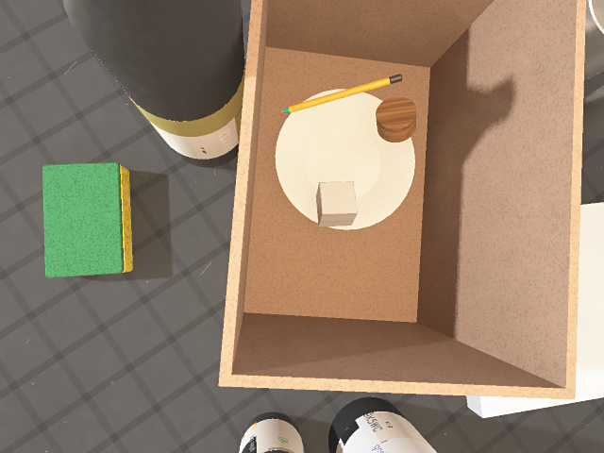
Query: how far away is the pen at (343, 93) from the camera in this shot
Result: Maybe 0.410m.
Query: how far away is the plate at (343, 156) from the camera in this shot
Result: Maybe 0.445m.
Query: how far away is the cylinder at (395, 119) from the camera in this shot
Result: Maybe 0.403m.
